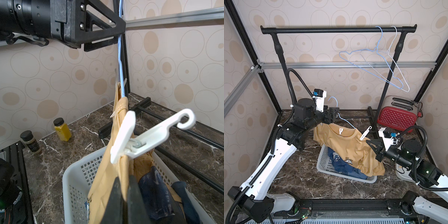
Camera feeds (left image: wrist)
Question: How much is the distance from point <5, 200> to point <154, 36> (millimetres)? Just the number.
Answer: 847

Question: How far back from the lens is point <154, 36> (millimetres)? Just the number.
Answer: 635

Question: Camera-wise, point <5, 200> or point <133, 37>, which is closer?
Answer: point <5, 200>

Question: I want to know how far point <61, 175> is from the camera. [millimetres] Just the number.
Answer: 496

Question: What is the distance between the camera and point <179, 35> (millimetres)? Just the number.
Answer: 530

